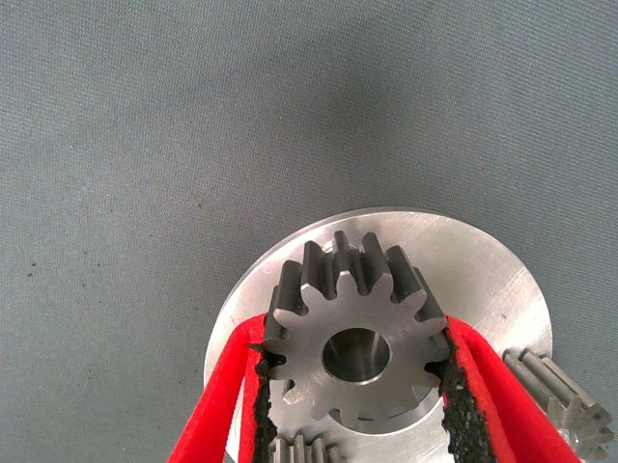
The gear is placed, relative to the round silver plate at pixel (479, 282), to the left in this shot.
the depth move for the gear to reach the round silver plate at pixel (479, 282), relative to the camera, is farther
